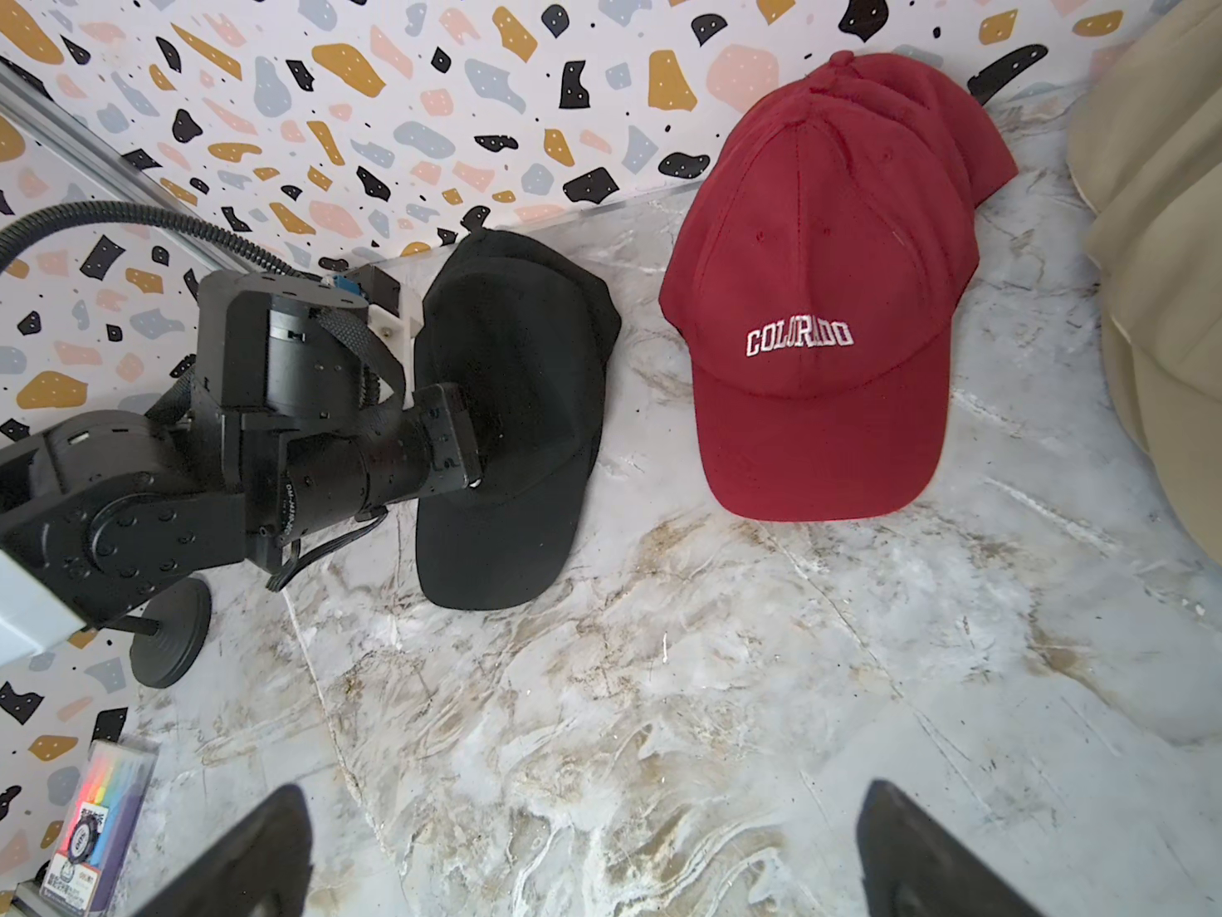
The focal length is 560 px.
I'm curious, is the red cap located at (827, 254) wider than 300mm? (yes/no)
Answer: no
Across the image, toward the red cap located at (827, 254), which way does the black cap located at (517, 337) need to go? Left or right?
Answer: right
